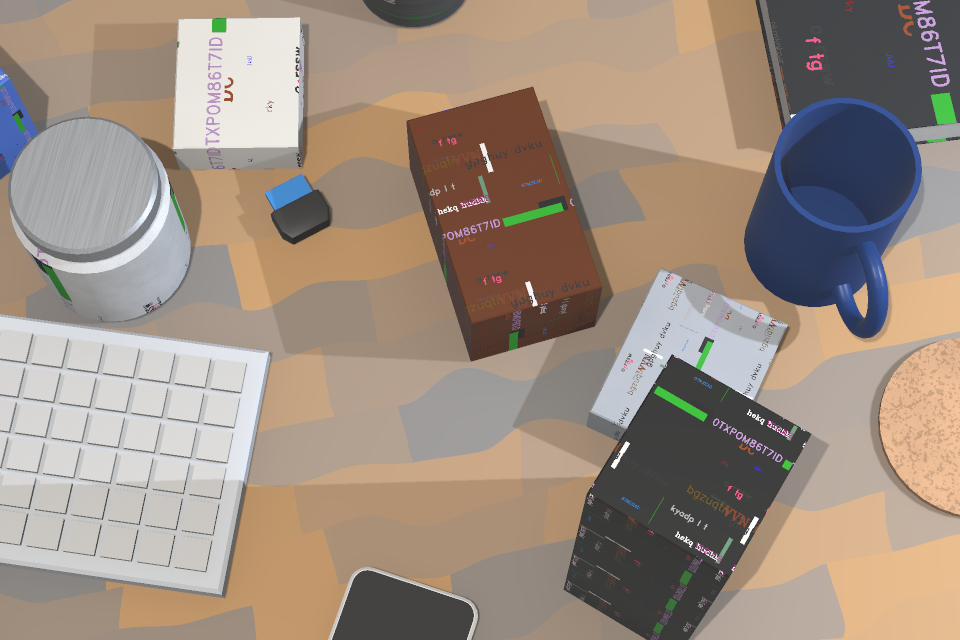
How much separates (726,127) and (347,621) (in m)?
0.344

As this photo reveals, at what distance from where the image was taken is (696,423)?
2.481 ft

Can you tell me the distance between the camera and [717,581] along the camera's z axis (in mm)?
750

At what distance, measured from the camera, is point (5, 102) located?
954 mm

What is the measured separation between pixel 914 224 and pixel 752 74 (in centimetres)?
12.4

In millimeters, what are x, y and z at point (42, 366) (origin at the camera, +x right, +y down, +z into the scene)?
(-229, 24, 959)

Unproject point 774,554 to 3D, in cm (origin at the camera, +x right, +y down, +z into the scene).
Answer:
(15.1, 12.0, 94.1)

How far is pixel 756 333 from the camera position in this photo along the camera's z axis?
951 millimetres

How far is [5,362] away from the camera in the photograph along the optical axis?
0.959 m

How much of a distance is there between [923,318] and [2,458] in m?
0.490

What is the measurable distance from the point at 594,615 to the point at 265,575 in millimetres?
169

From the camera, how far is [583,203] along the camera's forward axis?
100.6 cm

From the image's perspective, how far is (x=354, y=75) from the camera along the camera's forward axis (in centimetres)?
103.2

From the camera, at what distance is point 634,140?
1.019 meters

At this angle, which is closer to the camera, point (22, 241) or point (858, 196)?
point (22, 241)

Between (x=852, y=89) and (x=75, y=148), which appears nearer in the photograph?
(x=75, y=148)

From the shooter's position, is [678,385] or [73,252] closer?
[678,385]
